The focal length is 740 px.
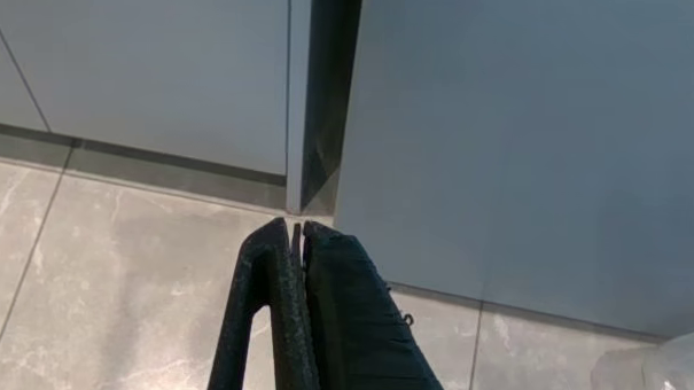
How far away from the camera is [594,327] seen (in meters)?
0.885

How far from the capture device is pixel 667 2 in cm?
47.1

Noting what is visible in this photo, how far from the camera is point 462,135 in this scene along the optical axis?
614mm

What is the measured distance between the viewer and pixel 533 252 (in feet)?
2.480

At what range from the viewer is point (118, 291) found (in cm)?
85.9

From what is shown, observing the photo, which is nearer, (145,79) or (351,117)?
(351,117)

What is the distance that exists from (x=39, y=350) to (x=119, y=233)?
174 millimetres

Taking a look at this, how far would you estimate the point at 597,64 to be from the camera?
0.524m

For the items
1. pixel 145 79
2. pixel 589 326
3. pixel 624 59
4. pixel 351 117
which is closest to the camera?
pixel 624 59

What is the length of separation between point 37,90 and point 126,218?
0.194 metres

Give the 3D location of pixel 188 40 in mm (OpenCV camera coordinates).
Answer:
(-149, -142, 683)

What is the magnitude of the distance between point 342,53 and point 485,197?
194mm

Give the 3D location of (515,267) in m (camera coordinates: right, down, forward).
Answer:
(0.171, 0.077, 0.787)

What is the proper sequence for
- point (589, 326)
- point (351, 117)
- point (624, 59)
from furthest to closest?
point (589, 326)
point (351, 117)
point (624, 59)

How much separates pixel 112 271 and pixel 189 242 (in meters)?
0.101

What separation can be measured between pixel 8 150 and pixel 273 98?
16.54 inches

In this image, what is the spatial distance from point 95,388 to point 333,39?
18.64 inches

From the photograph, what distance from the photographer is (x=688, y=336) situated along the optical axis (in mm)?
812

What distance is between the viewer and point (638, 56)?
510 millimetres

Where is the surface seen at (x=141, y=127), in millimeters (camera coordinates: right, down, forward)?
(-236, -77, 824)

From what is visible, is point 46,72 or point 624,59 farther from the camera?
point 46,72

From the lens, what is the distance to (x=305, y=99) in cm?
73.6
